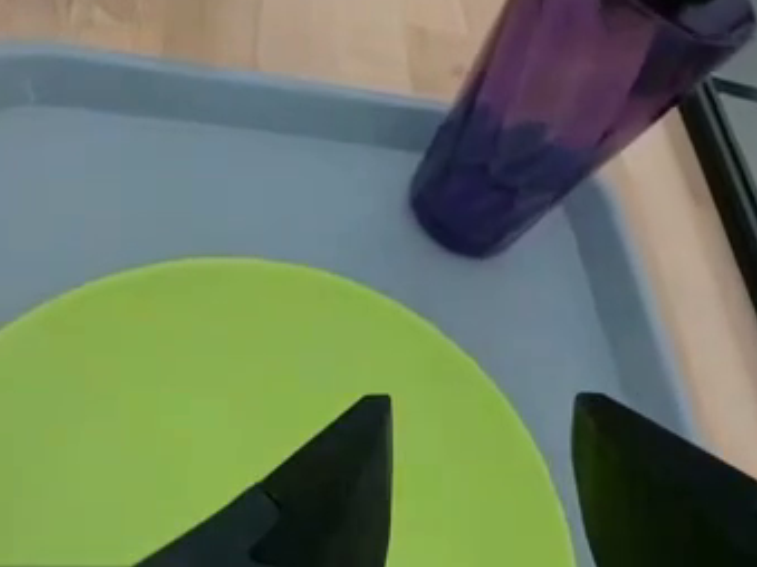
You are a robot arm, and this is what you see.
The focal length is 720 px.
**For the fingers to point straight at the cup at pixel (566, 94), how much horizontal and vertical travel is needed, in centimeters?**
4.8 cm to the right and 3.2 cm up.

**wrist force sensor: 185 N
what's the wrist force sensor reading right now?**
The wrist force sensor reads 185 N.

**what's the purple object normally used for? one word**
Drinking

**Determine if the end effector, advanced 20 cm along its pointing direction, would still be short of the plate at pixel (139, 429).**
No.

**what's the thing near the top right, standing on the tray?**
a purple cup

**gripper has to go right for the plate at pixel (139, 429)?**
No.

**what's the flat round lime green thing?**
It looks like a plate.

